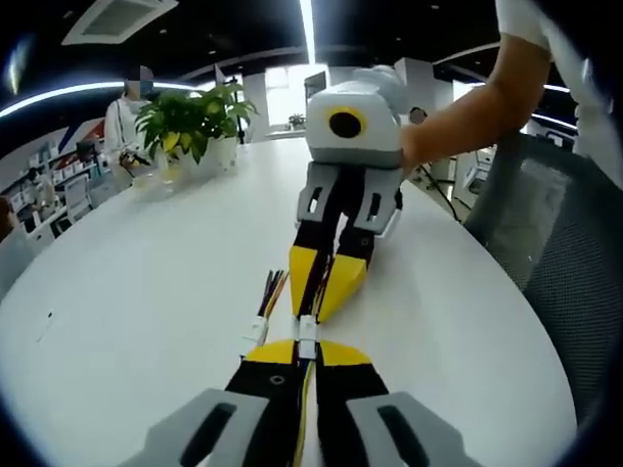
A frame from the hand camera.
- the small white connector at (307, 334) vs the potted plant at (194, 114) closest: The small white connector
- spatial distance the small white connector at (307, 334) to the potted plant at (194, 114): 59.4 cm
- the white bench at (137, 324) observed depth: 13.5 cm
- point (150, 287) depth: 18.0 cm
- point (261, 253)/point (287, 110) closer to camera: Point (261, 253)
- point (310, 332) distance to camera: 12.4 cm
